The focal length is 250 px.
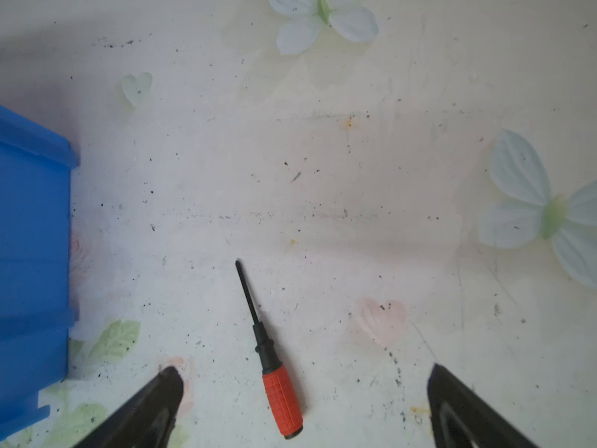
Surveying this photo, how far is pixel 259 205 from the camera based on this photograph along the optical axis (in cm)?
21.2

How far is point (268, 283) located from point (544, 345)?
7.73 inches

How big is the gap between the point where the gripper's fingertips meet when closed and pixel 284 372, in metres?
0.10

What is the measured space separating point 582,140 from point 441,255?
0.12 meters

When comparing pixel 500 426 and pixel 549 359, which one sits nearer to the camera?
pixel 500 426

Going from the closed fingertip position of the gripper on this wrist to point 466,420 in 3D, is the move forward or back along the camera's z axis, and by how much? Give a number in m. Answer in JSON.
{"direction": "back", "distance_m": 0.025}

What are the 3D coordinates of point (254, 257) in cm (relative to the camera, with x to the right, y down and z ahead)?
(-3.6, 2.6, 20.6)

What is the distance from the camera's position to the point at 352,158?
0.20 meters

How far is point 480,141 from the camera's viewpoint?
18.9 centimetres

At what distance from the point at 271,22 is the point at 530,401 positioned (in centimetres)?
34.3

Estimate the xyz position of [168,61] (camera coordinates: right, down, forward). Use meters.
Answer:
(-0.126, -0.146, 0.251)

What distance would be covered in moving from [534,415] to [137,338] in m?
0.30

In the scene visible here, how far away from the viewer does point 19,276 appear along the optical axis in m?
0.19

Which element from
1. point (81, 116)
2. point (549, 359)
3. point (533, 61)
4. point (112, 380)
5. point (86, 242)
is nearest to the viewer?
point (549, 359)

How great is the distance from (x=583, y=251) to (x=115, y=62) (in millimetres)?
424

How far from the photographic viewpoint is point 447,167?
0.19 m

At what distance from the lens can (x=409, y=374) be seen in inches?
6.82

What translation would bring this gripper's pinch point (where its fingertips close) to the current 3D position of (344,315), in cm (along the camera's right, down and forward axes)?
(3.4, 1.1, 9.5)

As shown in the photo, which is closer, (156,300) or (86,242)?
(156,300)

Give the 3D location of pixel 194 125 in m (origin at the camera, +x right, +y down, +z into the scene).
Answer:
(-0.095, -0.084, 0.235)

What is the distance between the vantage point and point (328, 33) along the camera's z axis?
0.23 metres

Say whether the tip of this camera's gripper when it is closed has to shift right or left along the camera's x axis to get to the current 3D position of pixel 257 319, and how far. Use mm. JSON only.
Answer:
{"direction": "left", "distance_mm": 33}

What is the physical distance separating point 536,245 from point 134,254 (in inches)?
12.49

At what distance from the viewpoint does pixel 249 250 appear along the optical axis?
208 mm

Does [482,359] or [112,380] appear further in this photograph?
[112,380]

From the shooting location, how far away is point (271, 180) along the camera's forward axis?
214 mm

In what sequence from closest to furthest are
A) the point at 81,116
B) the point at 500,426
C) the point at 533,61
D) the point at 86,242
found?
the point at 500,426, the point at 533,61, the point at 86,242, the point at 81,116
